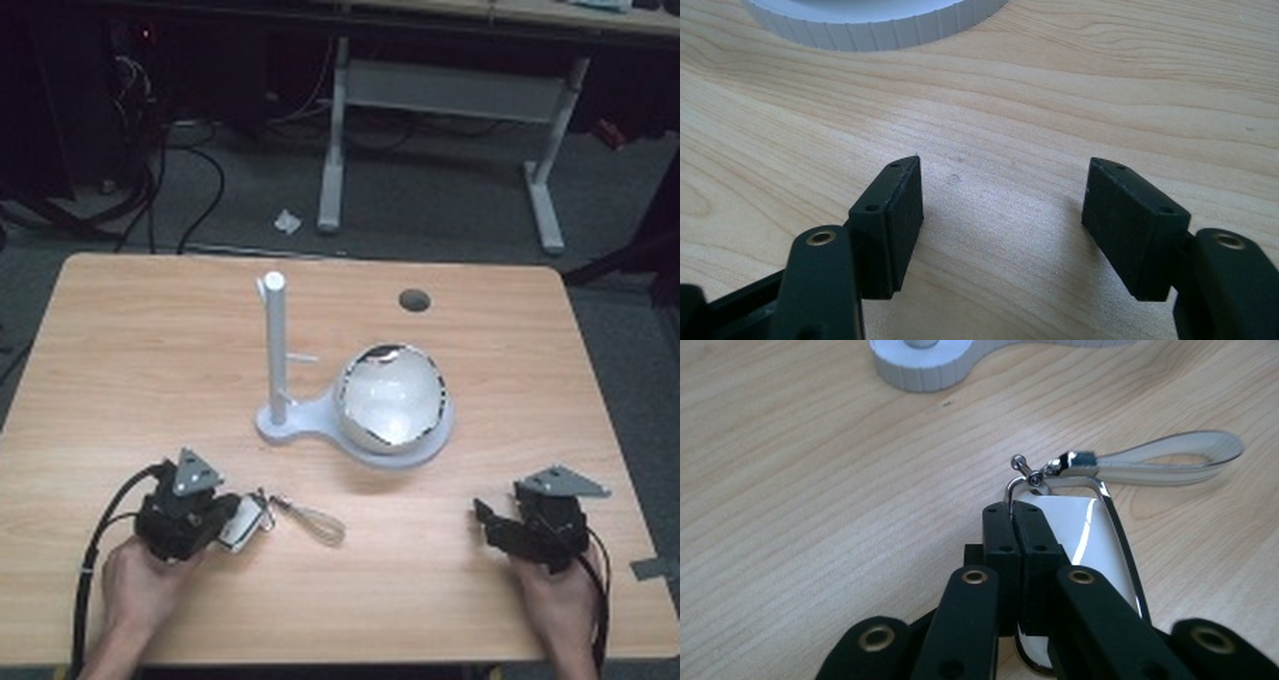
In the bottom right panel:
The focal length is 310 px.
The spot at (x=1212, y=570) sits 7.0 in from the camera.
